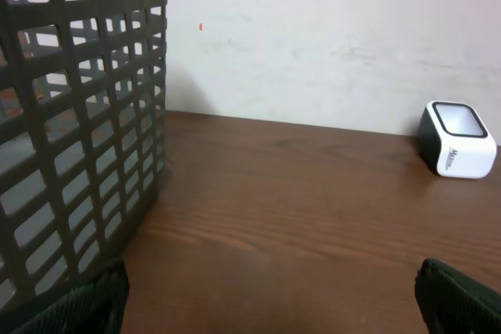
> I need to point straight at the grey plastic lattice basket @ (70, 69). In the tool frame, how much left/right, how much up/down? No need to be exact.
You'd move 12 centimetres to the left and 5 centimetres up.
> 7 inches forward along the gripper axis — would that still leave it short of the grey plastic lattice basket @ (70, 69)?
no
